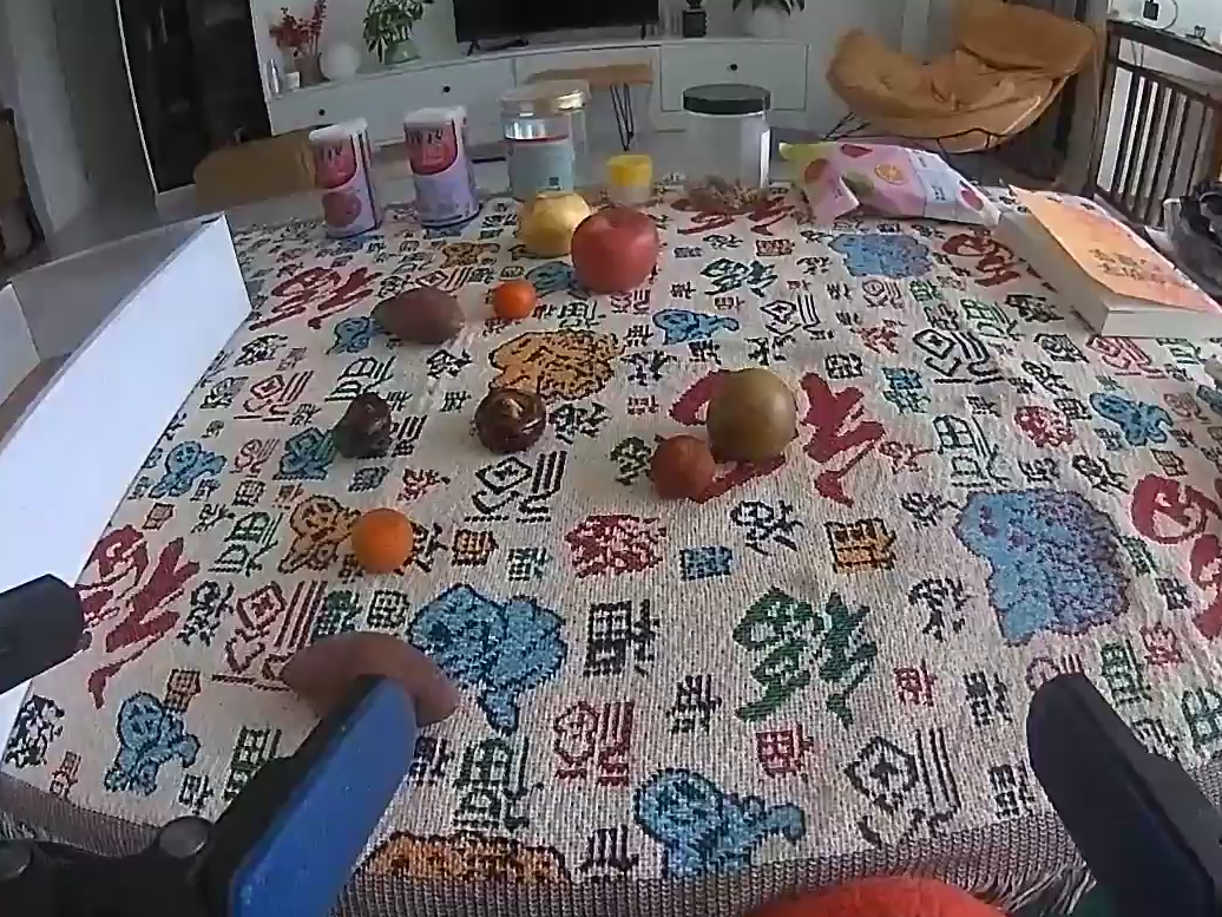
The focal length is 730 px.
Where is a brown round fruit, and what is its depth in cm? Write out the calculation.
Location: (754, 406)
Edge pixels: (752, 368), (752, 460)
Apparent size = 460 − 368 = 92 px
Real size ≈ 4.8 cm
Distance = focal length × real size / apparent size = 730 × 4.8 / 92 = 38.1 cm
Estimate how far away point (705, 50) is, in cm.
260.9
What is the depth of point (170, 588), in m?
0.315
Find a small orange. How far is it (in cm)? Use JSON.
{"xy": [381, 534], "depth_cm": 32.3}
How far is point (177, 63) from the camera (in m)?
2.305
